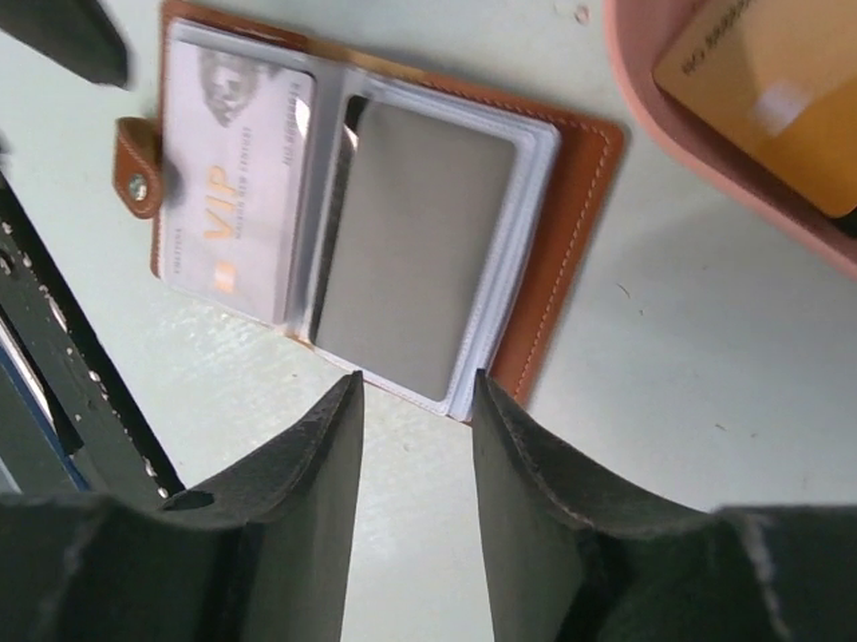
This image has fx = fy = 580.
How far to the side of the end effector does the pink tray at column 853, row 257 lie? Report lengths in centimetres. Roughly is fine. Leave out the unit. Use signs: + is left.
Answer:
-8
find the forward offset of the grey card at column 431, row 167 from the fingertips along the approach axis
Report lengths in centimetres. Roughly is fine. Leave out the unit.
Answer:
6
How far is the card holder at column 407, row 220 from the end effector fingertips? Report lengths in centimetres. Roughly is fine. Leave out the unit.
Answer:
5
